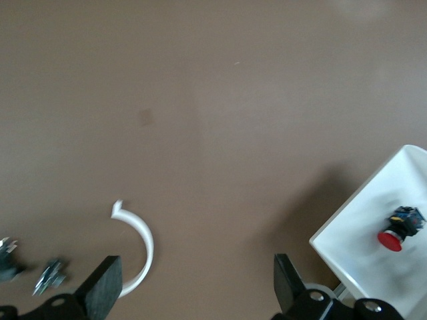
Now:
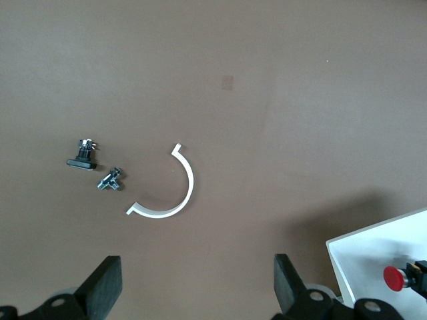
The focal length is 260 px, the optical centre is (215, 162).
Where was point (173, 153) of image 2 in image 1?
[114, 215]
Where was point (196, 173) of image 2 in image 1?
[150, 224]
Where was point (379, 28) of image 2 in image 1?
[270, 19]
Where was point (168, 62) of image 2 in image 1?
[71, 117]
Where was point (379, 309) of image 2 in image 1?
on the gripper
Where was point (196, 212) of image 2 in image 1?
[166, 266]
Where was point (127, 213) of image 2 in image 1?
hidden
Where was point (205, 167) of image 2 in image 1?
[157, 214]
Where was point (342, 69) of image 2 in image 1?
[253, 66]
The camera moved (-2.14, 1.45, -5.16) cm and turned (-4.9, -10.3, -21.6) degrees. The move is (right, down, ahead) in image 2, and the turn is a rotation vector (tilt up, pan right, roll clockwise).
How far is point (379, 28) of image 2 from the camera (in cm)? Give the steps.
In image 1: (270, 19)
Lens distortion: small
Corrected for the turn = (270, 19) rotated by (4.9, 10.3, 21.6) degrees = (386, 21)
Disparity in x = 386 − 379 = 7 px, too small to triangulate
Estimated depth ≈ 52.5 cm
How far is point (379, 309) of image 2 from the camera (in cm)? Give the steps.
In image 1: it moves with the camera, so can't triangulate
Estimated depth ≈ 9.2 cm
